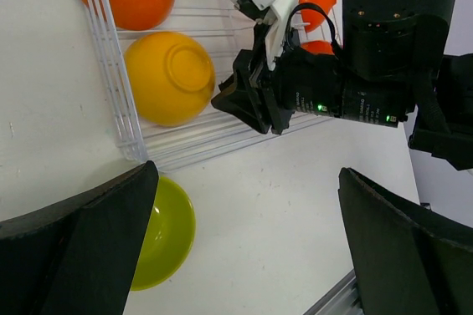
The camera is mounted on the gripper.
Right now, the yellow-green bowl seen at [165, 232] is 27 centimetres from the gripper tips.
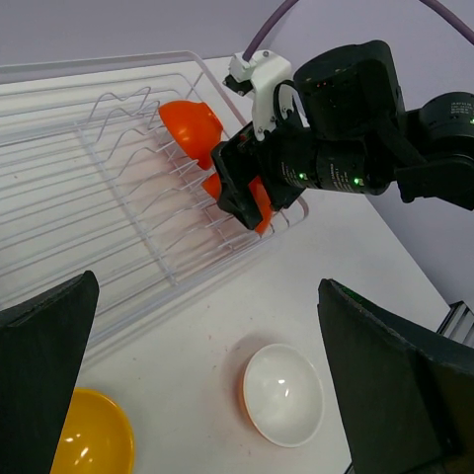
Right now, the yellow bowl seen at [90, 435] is 30 centimetres from the gripper tips.
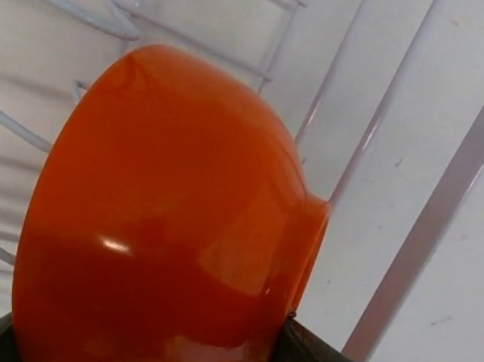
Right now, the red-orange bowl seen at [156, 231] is 4 centimetres from the gripper tips.
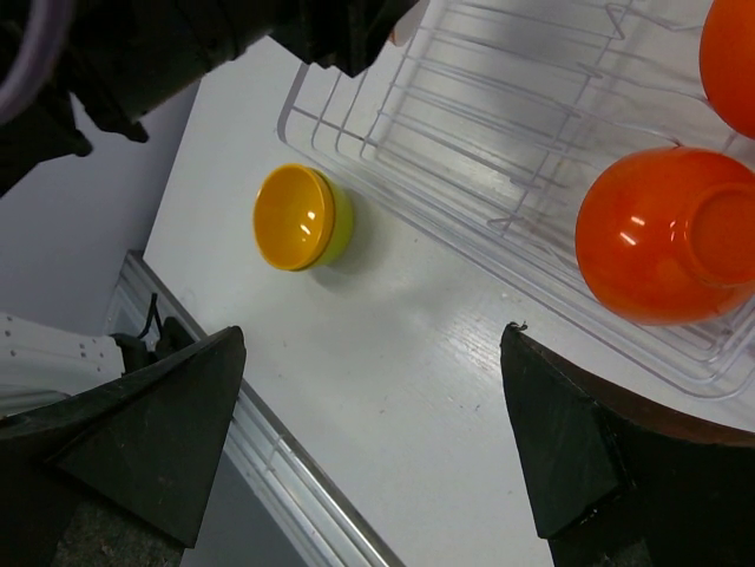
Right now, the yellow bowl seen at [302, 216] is 39 centimetres from the gripper tips.
